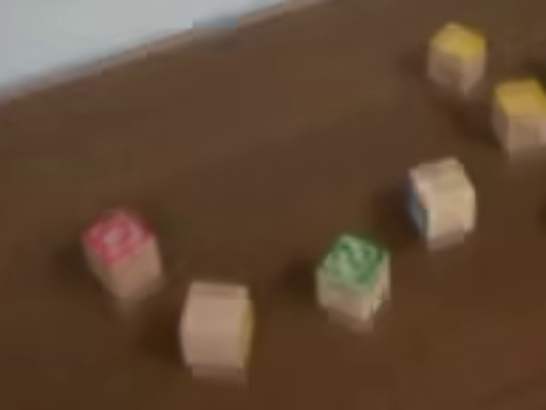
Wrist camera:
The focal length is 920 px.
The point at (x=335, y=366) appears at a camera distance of 496 millimetres.
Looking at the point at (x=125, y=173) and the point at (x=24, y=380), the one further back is the point at (x=125, y=173).
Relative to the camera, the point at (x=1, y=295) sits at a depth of 548 millimetres.
